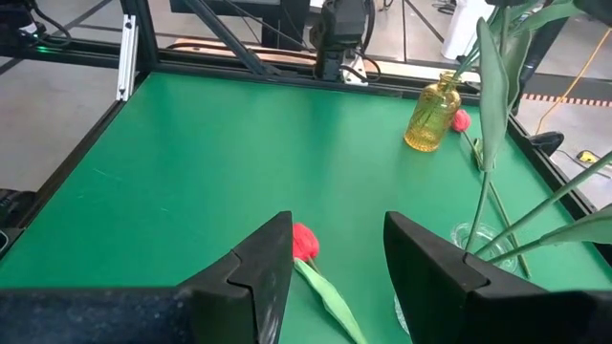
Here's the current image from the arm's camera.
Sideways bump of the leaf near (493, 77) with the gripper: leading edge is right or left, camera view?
Right
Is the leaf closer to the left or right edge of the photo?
Right
